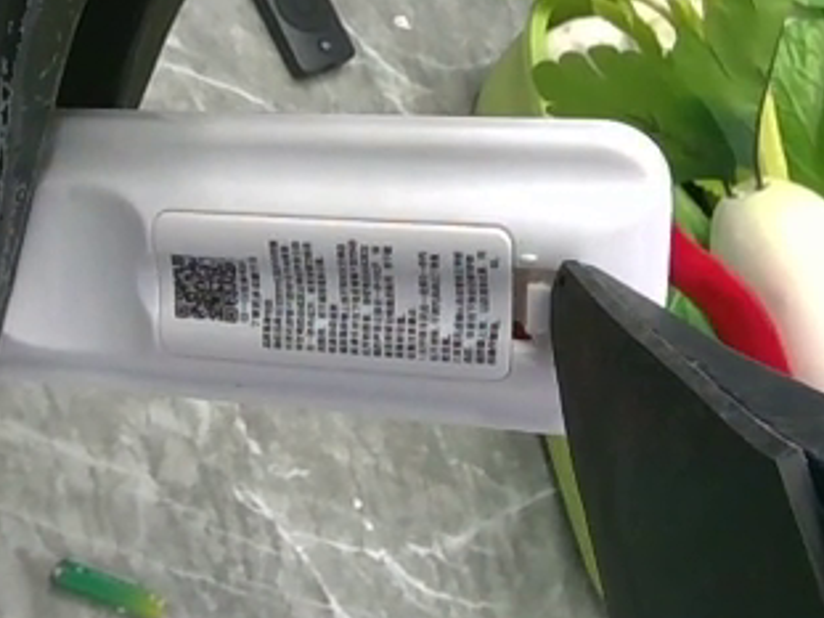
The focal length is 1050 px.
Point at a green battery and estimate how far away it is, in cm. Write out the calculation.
Pixel: (75, 579)
Edges: (53, 569), (163, 614)
Size in the image = √((163 - 53)² + (614 - 569)²) = 119 px
True size ≈ 4.5 cm
Distance = focal length · true size / size in the image = 1050 · 4.5 / 119 = 39.7 cm
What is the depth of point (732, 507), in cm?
8.7
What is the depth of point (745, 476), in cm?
8.4
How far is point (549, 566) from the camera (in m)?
0.500
